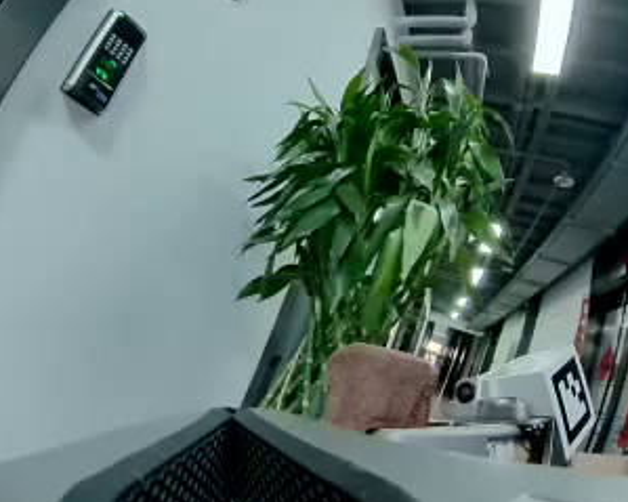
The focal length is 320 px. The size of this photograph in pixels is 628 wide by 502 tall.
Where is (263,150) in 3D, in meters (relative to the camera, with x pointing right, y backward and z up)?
(-0.136, -0.879, 0.290)

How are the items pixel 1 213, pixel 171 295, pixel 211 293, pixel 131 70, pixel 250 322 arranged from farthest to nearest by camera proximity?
pixel 250 322 > pixel 211 293 > pixel 171 295 > pixel 131 70 > pixel 1 213

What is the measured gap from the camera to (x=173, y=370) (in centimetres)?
73.9

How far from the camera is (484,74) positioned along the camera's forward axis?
1.931m

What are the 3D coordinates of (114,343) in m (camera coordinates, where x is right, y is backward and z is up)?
(-0.415, -0.566, -0.201)

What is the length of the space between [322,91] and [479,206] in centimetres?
71.8

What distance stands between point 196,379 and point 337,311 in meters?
0.464

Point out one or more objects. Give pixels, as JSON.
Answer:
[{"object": "plant", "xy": [379, 206]}]

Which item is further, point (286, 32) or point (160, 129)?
point (286, 32)

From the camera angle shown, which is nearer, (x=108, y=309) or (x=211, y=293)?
(x=108, y=309)

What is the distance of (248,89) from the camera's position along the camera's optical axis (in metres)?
0.779

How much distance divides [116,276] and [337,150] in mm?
562

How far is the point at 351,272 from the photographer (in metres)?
0.574

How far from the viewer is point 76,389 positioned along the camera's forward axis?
0.496 metres

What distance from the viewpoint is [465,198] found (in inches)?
27.27

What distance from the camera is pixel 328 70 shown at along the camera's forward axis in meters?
1.128

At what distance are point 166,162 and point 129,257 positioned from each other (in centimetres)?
21.7

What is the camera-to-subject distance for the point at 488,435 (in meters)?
0.175
